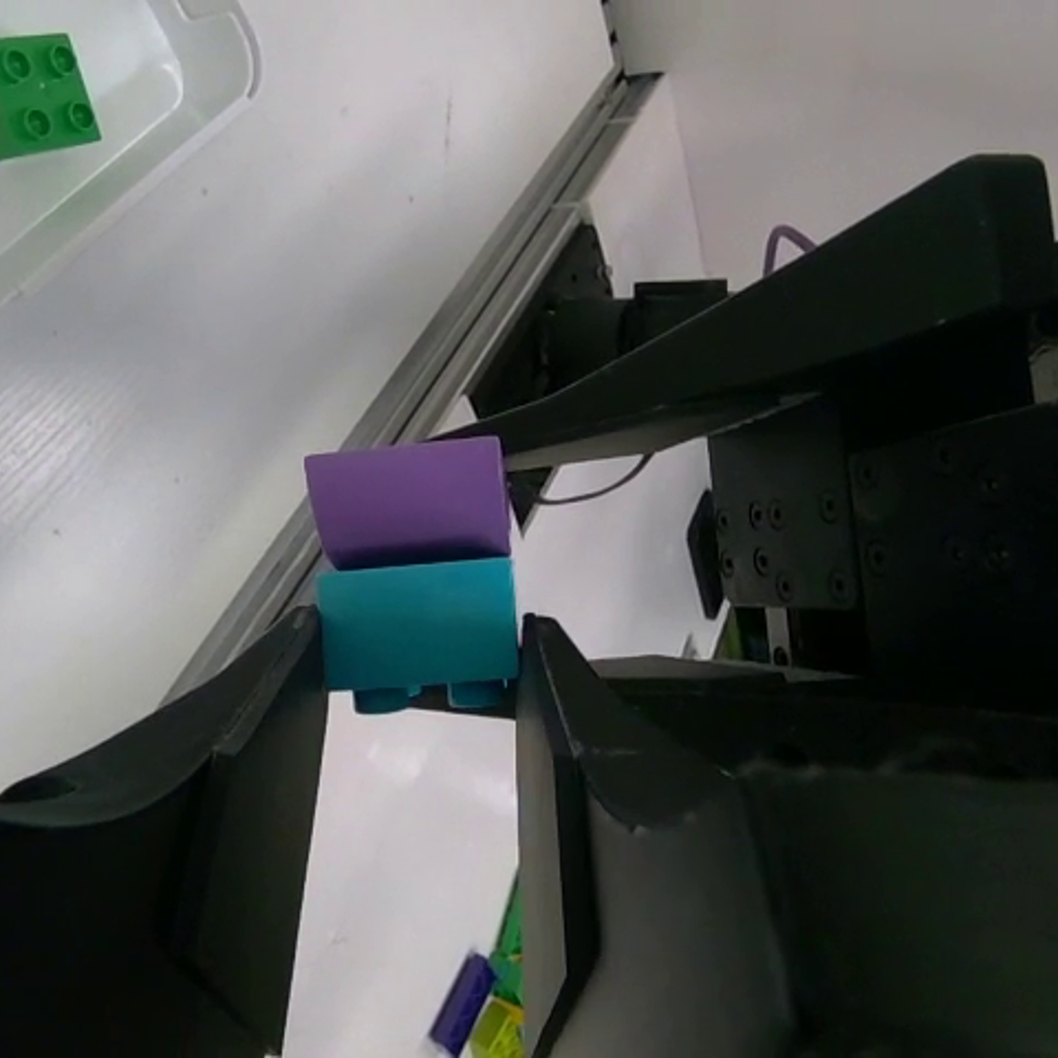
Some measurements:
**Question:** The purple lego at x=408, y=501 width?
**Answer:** 20 mm

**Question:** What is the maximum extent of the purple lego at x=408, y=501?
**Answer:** 32 mm

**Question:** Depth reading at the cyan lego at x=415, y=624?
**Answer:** 139 mm

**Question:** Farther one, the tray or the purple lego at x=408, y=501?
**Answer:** the tray

